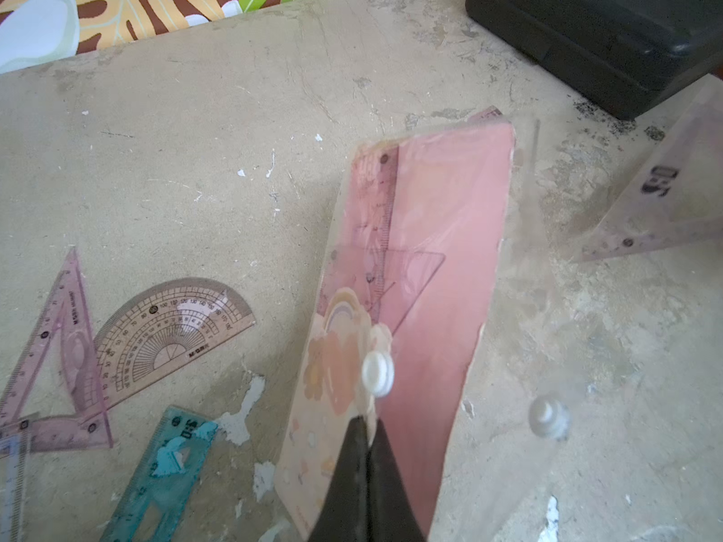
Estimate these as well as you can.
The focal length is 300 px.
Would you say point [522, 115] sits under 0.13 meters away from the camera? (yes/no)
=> No.
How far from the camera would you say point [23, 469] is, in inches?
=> About 6.1 inches.
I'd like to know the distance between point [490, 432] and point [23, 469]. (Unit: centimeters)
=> About 23.7 centimeters.
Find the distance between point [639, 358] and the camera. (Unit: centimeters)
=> About 18.1 centimeters.
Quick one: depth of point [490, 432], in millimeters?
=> About 163 millimeters.
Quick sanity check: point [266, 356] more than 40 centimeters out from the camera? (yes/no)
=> No.
